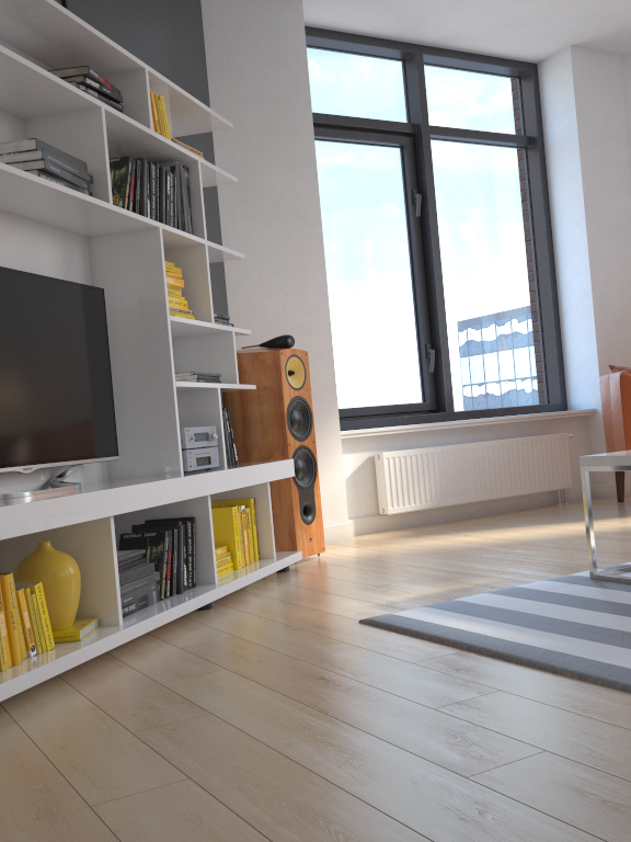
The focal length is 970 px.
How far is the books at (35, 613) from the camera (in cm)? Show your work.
Edge pixels: (28, 582), (50, 649)
Physical size ≈ 19.7 cm
Size in pixels = √((50 − 28)² + (649 − 582)²) = 71 px
Distance = focal length × physical size / size in pixels = 970 × 19.7 / 71 = 269.1 cm
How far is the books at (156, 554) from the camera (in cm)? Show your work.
Edge pixels: (159, 525), (159, 599)
Physical size ≈ 26.5 cm
Size in pixels = 599 − 525 = 74 px
Distance = focal length × physical size / size in pixels = 970 × 26.5 / 74 = 347.4 cm
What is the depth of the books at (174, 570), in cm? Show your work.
Edge pixels: (148, 521), (180, 593)
Physical size ≈ 28.8 cm
Size in pixels = √((180 − 148)² + (593 − 521)²) = 79 px
Distance = focal length × physical size / size in pixels = 970 × 28.8 / 79 = 353.6 cm
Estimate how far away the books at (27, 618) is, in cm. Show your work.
Edge pixels: (21, 586), (33, 656)
Physical size ≈ 19.2 cm
Size in pixels = √((33 − 21)² + (656 − 586)²) = 71 px
Distance = focal length × physical size / size in pixels = 970 × 19.2 / 71 = 262.3 cm
